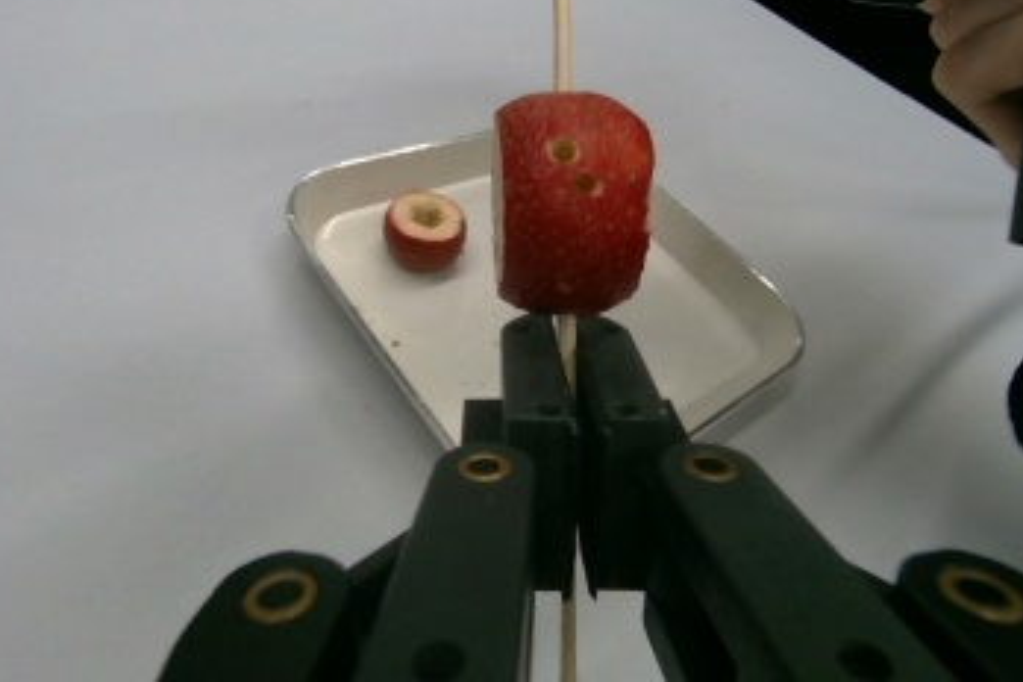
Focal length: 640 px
**Question:** I'm about to grab the small cored slice @ <424, 230>. How wide is it? Use cm. Tell me briefly.
**Answer:** The small cored slice @ <424, 230>: about 2.7 cm.

**Question:** What's the depth of the small cored slice @ <424, 230> in this frame? Use cm. Tell me briefly.
**Answer:** Roughly 21.8 cm.

